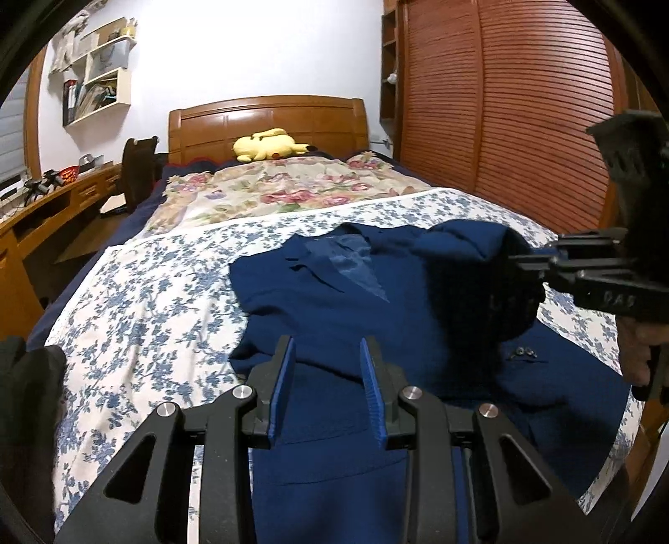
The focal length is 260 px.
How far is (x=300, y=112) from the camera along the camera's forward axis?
1.51 meters

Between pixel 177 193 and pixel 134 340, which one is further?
pixel 177 193

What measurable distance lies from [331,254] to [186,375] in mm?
342

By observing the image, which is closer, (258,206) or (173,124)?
(258,206)

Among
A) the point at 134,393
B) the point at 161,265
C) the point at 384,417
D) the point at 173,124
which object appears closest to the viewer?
the point at 384,417

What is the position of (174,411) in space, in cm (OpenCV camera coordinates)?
(-4.8, 4.1, 6.4)

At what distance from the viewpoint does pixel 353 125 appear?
1.66 meters

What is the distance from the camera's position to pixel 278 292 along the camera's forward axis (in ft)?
1.20

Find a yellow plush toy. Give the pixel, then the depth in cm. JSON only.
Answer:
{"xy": [268, 144], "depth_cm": 139.0}

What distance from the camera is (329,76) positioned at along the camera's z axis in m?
1.47

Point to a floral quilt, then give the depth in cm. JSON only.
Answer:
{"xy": [272, 188], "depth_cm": 105.0}

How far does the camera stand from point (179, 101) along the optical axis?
4.072ft

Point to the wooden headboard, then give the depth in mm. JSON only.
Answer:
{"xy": [268, 121], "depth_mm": 1471}

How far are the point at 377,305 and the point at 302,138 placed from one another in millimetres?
1595

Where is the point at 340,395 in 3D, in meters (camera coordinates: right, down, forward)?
(0.013, 0.115, 0.248)

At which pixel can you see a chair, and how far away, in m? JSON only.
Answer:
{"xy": [138, 168], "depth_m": 0.909}

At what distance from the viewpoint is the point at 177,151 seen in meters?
1.35

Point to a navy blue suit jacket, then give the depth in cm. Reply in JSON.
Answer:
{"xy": [335, 318], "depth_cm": 34.8}

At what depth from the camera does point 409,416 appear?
0.07 meters

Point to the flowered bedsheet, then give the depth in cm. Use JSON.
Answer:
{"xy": [146, 301], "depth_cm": 37.7}

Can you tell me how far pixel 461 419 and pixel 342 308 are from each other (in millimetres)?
305

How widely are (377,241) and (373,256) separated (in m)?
0.04

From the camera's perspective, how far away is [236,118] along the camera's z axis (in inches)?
55.11
